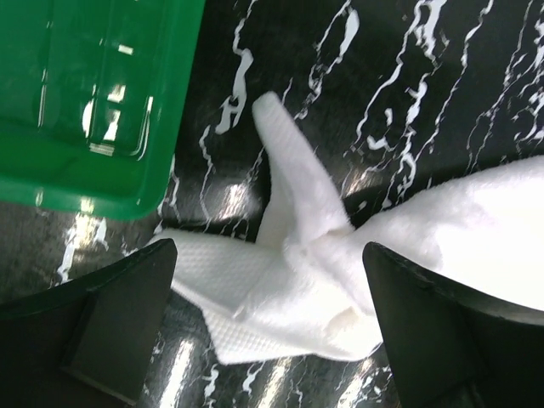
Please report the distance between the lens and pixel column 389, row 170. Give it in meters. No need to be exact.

about 0.25 meters

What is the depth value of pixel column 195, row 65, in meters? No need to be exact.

about 0.20 meters

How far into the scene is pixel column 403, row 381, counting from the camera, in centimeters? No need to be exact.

about 11 centimeters

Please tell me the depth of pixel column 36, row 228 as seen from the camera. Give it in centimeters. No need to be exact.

about 21 centimeters

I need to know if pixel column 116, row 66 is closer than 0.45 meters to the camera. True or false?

true

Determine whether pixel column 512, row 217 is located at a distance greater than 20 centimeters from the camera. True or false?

true

